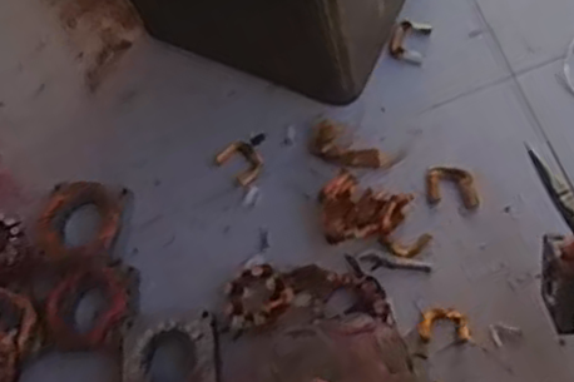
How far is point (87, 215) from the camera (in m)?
0.76
